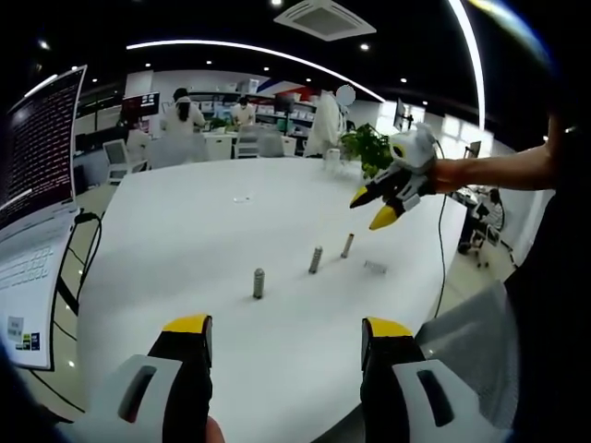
How far from the camera would you say point 214,153 is (m)?
=> about 2.67 m
Depth check: is point 447,291 in front of point 310,99 from the camera's point of view? (yes/no)
=> yes
What distance is point 184,315 from the camera at (m)?
=> about 0.24 m
Compute the norm of the vector from point 300,396 to point 184,315. I need it in m.
=> about 0.20 m
In this picture, how far from the camera is point 300,396 (m)?
=> about 0.17 m
What is the depth value of point 280,369 (m)?
=> about 0.20 m
For this image, determine the depth of point 374,103. I need it in m.
=> about 4.95 m
